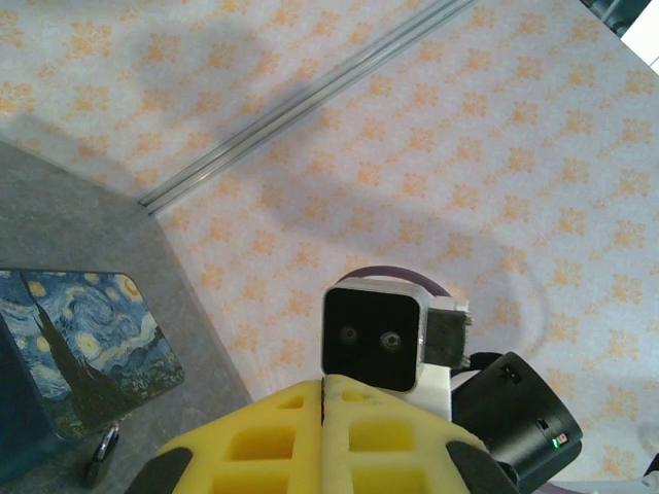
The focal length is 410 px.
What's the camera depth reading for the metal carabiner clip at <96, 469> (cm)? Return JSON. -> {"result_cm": 31.8}
